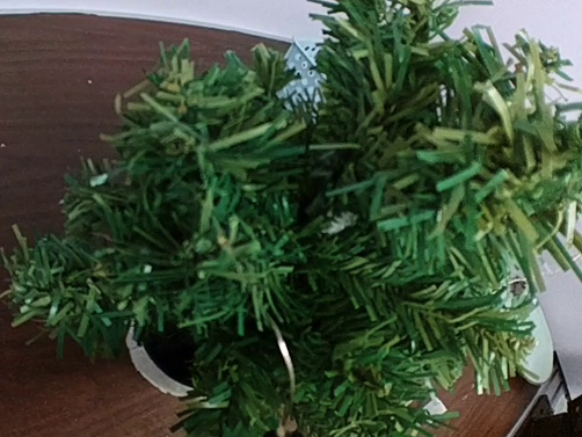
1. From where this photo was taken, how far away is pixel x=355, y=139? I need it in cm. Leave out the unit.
11
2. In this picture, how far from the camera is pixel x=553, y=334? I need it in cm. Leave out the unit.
62
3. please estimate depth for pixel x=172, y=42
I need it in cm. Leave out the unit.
46
